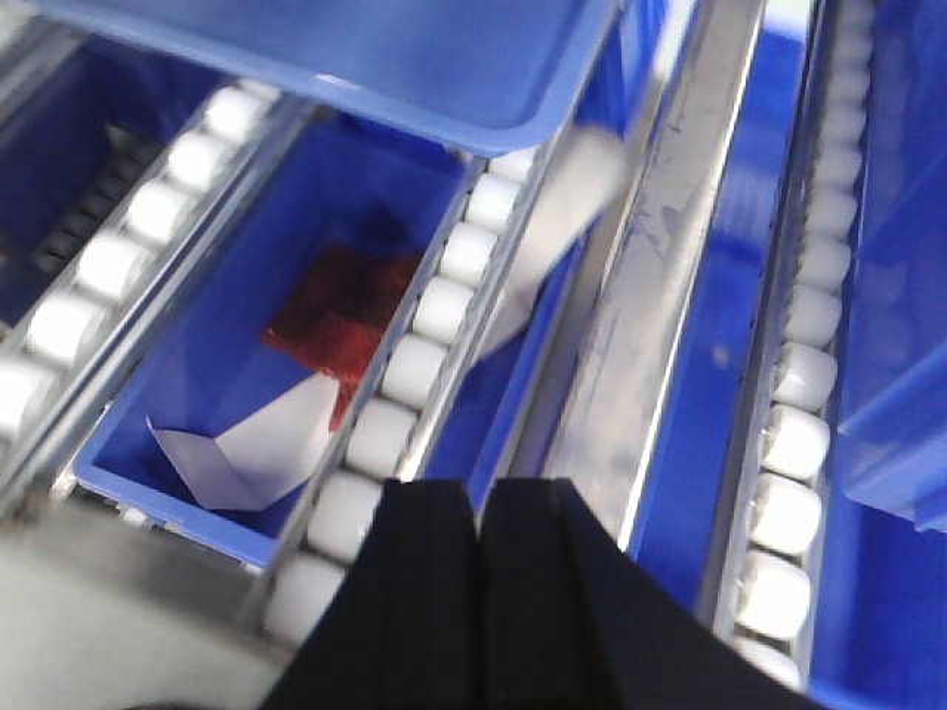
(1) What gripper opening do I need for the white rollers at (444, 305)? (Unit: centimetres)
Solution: Roughly 2.2 cm.
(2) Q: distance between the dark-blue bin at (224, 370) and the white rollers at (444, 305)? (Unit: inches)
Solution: They're about 22.2 in apart.
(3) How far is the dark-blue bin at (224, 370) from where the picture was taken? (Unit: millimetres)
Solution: Looks like 833 mm.
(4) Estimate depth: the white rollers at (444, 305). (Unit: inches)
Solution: It's roughly 13.4 in from the lens.
